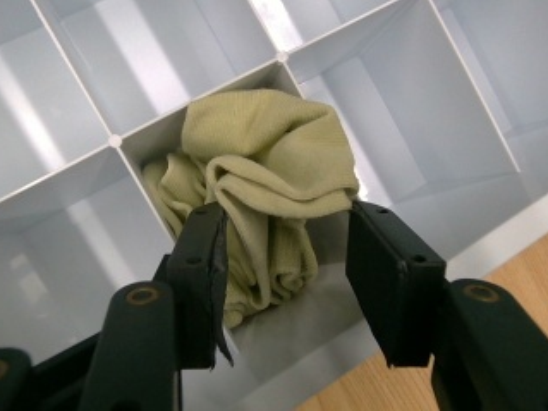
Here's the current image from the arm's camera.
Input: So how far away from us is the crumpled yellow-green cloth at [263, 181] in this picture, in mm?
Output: 90 mm
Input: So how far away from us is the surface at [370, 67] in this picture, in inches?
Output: 7.1 in
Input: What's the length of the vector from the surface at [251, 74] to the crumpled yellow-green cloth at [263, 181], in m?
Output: 0.045 m
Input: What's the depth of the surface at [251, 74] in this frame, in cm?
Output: 11.8 cm
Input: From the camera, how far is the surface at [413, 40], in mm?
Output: 148 mm
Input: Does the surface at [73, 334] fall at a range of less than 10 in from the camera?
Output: Yes
